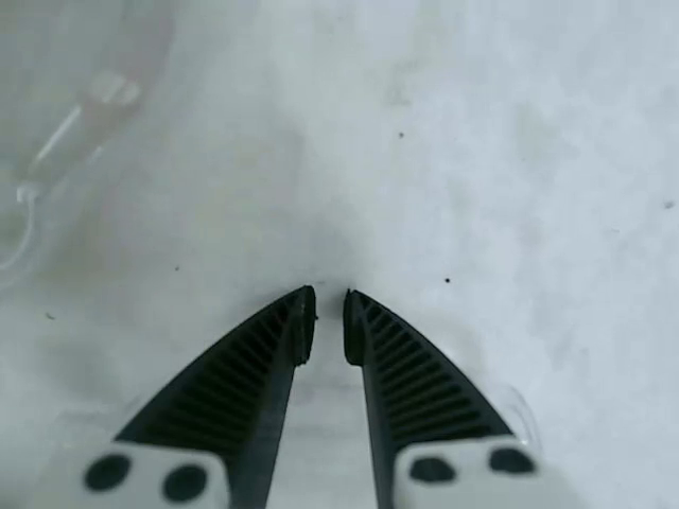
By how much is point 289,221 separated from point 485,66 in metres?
0.069

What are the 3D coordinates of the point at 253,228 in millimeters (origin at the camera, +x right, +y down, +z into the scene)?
(-28, -8, 142)

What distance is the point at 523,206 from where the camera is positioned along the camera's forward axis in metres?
0.142

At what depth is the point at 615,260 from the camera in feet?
0.490

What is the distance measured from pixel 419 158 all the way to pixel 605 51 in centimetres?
5.6

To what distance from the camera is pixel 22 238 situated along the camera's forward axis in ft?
0.462

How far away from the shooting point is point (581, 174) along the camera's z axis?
0.140 m

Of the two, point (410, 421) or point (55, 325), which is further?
point (55, 325)

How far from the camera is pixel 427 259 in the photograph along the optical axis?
0.147 metres

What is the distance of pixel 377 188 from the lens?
5.48 inches

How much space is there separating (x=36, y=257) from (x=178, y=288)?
4.2 centimetres

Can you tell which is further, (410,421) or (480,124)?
(480,124)

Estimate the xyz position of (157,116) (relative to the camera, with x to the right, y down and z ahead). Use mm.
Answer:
(-52, -38, 131)

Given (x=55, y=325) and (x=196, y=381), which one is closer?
(x=196, y=381)

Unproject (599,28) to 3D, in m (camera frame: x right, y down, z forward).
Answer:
(0.067, -0.060, 0.127)

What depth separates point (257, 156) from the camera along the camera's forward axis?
0.135 meters

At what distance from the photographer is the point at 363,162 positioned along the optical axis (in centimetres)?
13.7

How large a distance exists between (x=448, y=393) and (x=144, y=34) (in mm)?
115

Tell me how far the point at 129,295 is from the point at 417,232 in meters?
0.090

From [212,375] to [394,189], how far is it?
0.074m

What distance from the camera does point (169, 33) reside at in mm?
124
